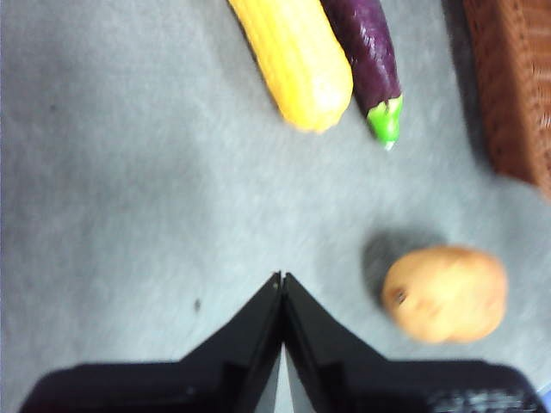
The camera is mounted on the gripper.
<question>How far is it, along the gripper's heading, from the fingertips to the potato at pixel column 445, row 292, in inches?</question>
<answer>2.9 in</answer>
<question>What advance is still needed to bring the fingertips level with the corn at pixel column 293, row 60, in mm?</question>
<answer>107 mm</answer>
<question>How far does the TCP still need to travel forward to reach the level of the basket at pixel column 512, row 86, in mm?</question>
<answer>206 mm</answer>
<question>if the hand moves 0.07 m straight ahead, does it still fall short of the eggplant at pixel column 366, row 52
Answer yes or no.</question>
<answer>yes</answer>
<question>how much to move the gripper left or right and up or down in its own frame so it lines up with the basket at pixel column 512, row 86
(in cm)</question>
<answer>18.0 cm to the right, 5.3 cm up</answer>
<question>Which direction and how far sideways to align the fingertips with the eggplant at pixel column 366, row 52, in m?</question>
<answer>0.052 m to the right</answer>
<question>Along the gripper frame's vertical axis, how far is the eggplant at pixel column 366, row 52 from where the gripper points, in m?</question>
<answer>0.077 m up</answer>
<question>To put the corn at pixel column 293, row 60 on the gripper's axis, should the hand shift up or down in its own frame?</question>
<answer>up</answer>
